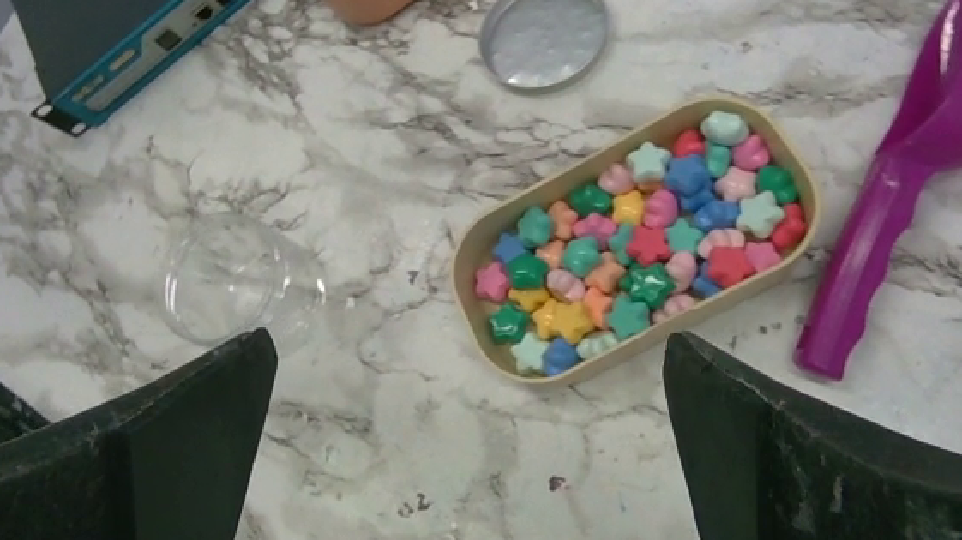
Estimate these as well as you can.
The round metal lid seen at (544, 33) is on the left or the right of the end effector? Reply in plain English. For alignment with the round metal lid seen at (544, 33), the direction of travel is right.
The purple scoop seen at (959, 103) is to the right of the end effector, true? yep
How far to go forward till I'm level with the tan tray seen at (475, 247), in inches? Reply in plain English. Moving straight along its axis, the tool tip reaches the level of the tan tray seen at (475, 247) after 6.9 in.
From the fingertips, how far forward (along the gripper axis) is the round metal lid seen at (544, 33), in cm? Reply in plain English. In the pointing direction, the distance still to close between the jaws and the round metal lid seen at (544, 33) is 32.1 cm.
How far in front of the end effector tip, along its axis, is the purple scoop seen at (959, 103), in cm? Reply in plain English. The along-axis distance from the fingertips to the purple scoop seen at (959, 103) works out to 16.6 cm.
